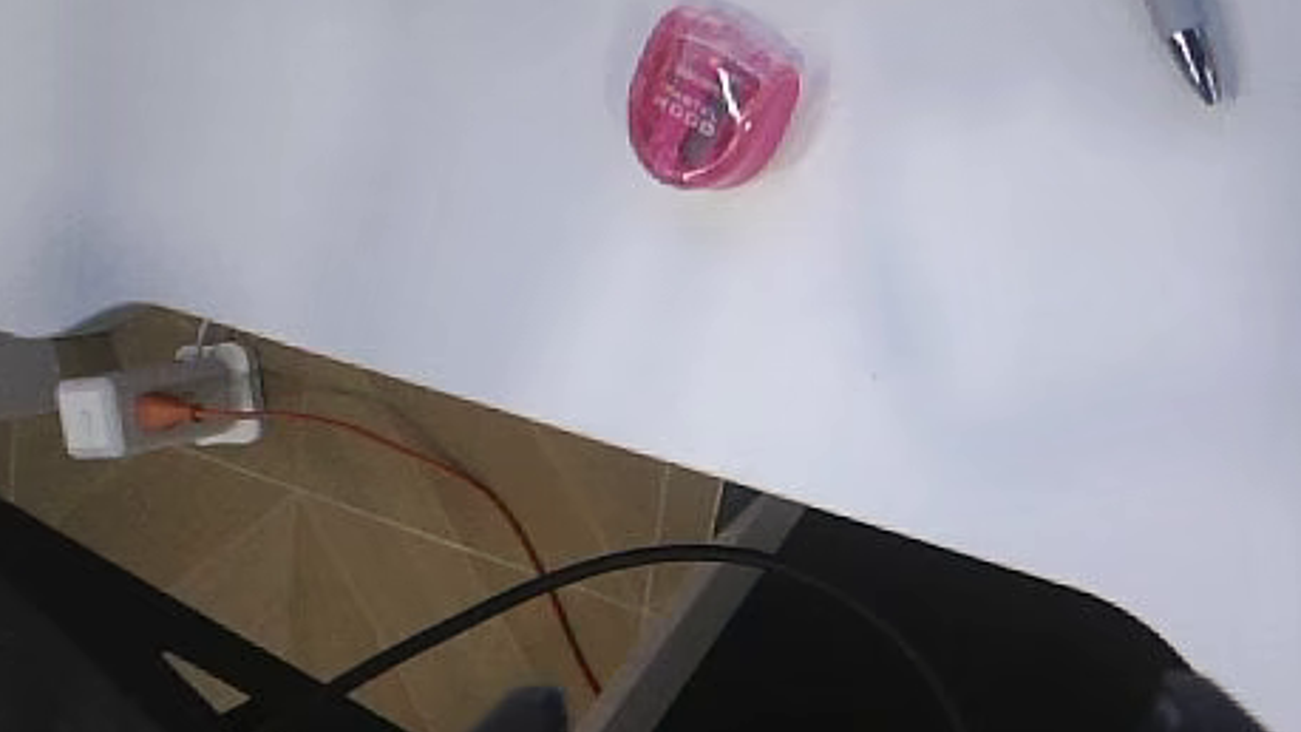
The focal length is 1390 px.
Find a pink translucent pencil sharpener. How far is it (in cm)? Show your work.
Pixel: (718, 83)
Opposite edges: (676, 186), (744, 15)
Span in pixels = √((744 - 676)² + (186 - 15)²) = 184 px
True span ≈ 4.7 cm
Depth = focal length × true span / span in pixels = 1390 × 4.7 / 184 = 35.5 cm
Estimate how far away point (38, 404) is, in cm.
142.4
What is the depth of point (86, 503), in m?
1.603
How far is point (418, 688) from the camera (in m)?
1.429
